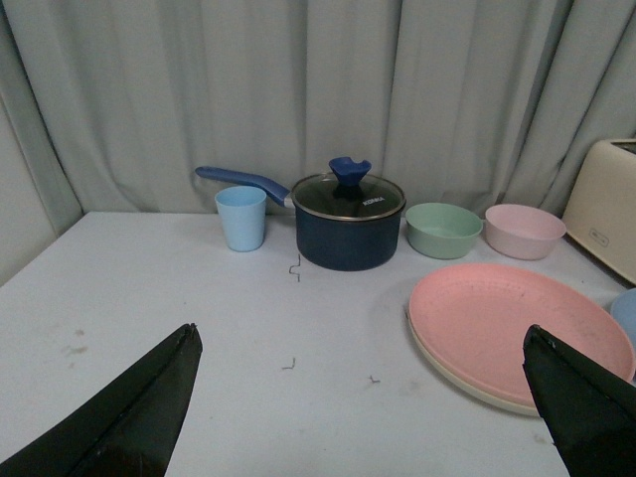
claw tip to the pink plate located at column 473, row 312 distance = 0.43 m.
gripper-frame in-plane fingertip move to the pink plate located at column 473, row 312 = 0.18 m to the right / 0.25 m down.
